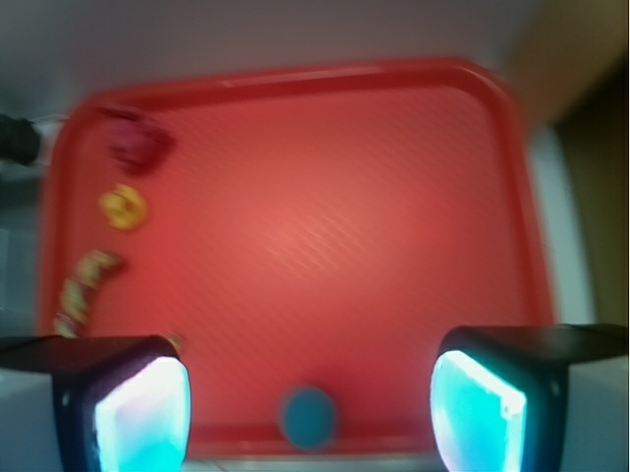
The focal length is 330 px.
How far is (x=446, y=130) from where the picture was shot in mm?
282

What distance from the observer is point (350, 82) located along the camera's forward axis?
0.953 ft

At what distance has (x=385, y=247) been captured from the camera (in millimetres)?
273

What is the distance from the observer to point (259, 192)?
0.289 metres

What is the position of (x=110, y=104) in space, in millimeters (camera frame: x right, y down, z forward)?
(-182, -131, 301)

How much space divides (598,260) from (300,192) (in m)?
0.265

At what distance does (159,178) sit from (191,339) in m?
0.149

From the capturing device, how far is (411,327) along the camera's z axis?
26.1cm

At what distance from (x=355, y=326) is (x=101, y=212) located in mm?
253

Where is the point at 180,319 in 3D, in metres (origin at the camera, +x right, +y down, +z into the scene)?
(-0.102, 0.068, 0.277)

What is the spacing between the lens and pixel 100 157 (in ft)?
1.006

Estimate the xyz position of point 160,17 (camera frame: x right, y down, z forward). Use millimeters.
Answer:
(-112, -181, 248)

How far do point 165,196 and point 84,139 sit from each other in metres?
0.112

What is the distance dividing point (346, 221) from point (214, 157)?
13.5 cm

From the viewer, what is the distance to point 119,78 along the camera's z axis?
11.82 inches

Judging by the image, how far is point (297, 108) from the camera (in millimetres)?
298

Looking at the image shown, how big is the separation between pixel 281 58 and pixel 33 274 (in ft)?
1.053

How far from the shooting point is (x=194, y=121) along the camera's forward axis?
0.304 metres
